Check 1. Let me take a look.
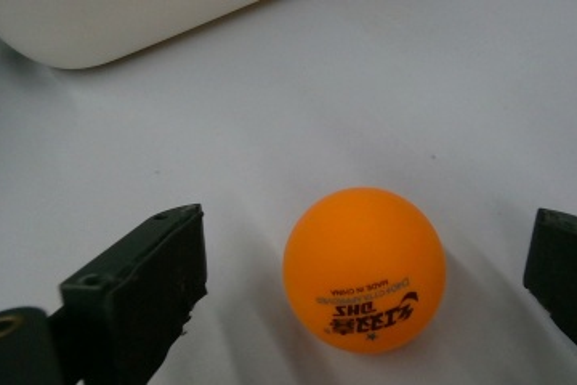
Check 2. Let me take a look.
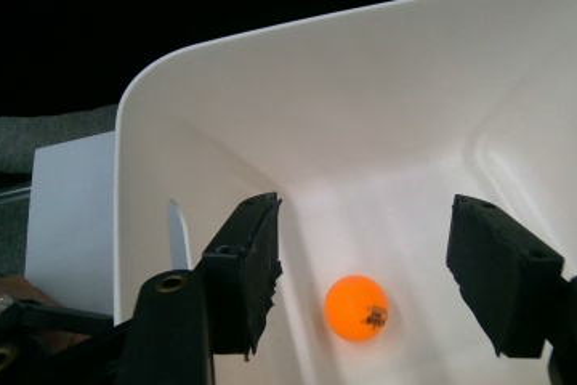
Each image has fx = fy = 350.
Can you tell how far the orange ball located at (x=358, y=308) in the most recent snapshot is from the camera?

22.2 cm

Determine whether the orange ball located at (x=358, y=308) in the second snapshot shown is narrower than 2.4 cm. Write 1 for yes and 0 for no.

0

